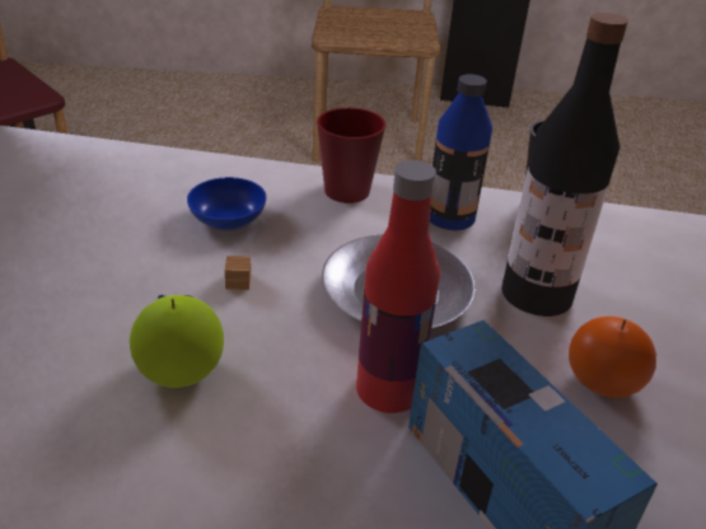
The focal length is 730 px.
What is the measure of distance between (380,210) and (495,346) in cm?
36.5

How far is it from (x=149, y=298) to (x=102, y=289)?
0.176 ft

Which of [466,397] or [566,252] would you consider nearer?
[466,397]

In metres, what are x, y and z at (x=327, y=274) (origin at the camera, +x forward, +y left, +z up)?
(0.777, 0.027, -0.010)

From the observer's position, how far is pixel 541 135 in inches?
26.84

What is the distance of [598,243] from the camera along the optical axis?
2.900 feet

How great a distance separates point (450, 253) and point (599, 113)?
0.232m

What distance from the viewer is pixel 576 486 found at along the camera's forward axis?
0.484 m

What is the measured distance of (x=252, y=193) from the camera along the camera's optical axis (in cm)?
89.5

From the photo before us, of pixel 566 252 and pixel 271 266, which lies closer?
pixel 566 252

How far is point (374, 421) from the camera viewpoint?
25.44 inches

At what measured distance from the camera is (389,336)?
600mm

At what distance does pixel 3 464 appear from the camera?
0.585 m

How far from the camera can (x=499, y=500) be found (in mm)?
546

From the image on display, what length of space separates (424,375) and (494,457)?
8.7 centimetres

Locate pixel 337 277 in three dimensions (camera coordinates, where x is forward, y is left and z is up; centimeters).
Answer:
(78.1, 1.6, -1.4)

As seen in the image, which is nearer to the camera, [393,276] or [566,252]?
[393,276]
